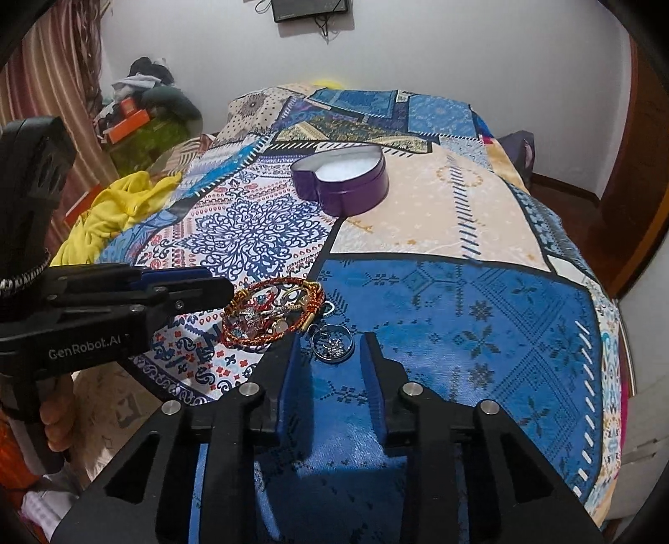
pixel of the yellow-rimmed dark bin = No yellow-rimmed dark bin in this image.
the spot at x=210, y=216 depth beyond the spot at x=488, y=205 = 5.6 cm.
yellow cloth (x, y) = x=112, y=213
